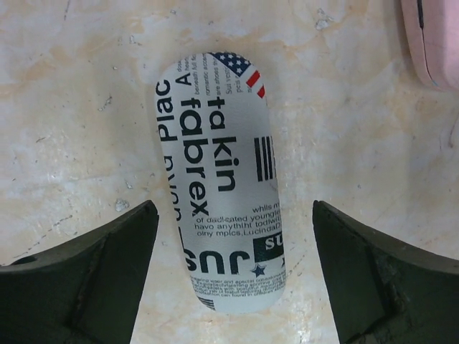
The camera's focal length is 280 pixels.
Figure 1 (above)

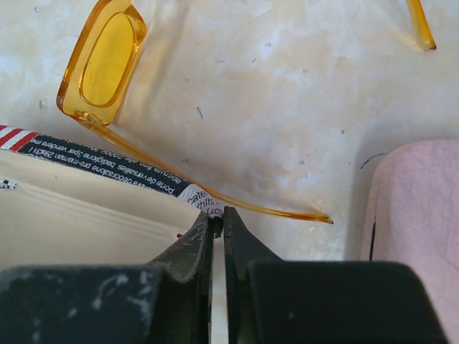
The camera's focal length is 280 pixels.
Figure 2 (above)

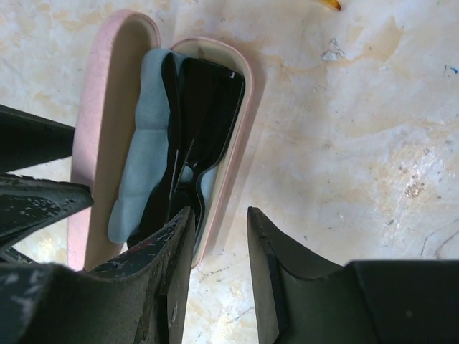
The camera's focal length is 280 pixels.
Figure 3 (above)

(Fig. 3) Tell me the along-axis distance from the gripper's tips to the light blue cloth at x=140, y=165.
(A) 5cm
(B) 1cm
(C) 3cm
C
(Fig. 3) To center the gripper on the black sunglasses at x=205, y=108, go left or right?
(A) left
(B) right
A
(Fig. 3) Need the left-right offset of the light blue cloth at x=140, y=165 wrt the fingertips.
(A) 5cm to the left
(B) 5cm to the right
A
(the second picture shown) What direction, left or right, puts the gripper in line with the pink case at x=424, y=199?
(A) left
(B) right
B
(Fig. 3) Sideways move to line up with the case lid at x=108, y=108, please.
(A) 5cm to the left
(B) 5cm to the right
A
